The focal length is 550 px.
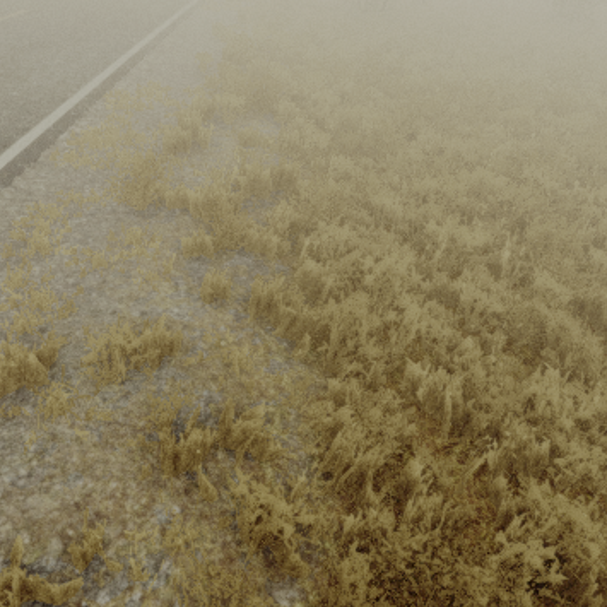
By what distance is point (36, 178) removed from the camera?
642 centimetres

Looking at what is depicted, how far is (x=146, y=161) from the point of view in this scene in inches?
230

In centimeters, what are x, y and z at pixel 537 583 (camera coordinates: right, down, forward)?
(135, 160, 370)

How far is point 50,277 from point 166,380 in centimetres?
169

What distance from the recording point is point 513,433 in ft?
14.1

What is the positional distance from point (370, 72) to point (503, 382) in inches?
337

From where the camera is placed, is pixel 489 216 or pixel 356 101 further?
pixel 356 101

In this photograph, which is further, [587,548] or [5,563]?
[587,548]

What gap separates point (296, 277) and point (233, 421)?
6.18ft

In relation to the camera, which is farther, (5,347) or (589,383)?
(589,383)

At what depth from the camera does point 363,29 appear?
57.0 feet

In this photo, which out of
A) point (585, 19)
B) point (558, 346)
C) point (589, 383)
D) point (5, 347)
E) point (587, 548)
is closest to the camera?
point (587, 548)

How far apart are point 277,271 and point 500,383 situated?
2.32 metres

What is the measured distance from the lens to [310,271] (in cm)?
557

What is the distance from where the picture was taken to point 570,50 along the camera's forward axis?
16.3m

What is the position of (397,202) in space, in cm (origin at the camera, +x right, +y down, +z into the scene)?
(114, -128, 678)

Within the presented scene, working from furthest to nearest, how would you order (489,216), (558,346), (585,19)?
(585,19) → (489,216) → (558,346)

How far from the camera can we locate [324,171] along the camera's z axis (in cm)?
821

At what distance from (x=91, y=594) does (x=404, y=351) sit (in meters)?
3.01

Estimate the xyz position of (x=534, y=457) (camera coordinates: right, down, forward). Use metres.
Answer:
(1.60, 1.03, 4.28)

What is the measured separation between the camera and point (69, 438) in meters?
3.76

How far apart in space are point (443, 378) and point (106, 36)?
11.7 meters

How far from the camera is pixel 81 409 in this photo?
13.0 feet
